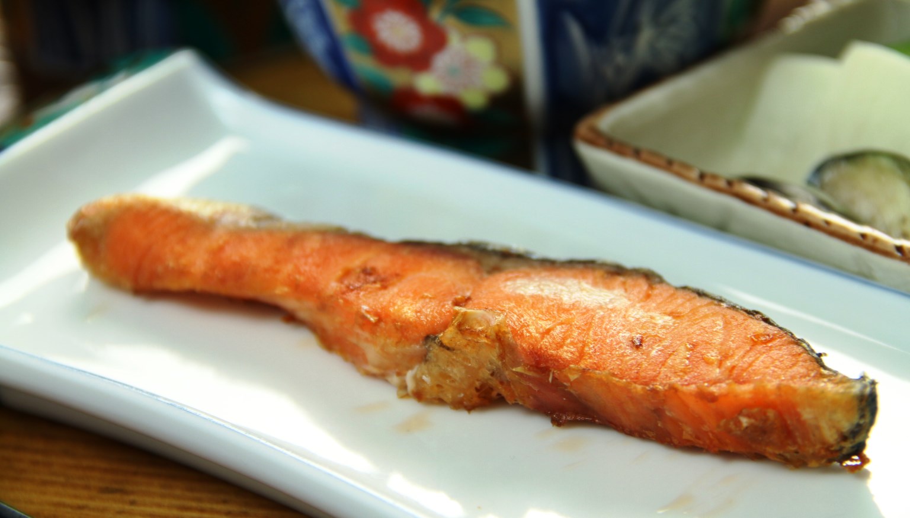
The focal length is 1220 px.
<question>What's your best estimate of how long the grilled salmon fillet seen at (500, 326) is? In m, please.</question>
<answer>Probably 0.155 m.</answer>
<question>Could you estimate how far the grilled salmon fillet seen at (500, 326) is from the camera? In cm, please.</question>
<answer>It's about 22.5 cm away.</answer>
